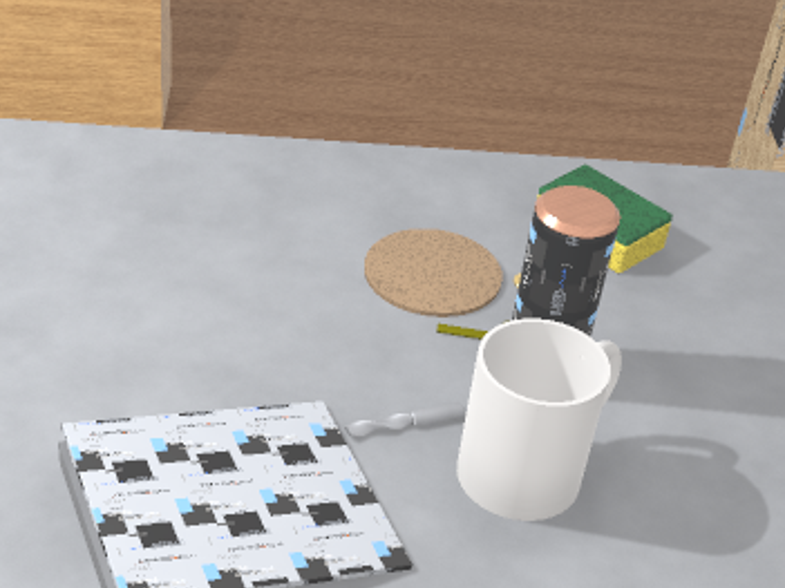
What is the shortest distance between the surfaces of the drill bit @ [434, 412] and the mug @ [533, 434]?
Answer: 1.8 cm
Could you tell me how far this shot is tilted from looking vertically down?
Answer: 52°
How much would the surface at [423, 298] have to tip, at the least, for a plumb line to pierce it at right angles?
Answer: 1°
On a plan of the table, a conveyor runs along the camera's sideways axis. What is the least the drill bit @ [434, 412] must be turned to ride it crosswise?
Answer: 65°
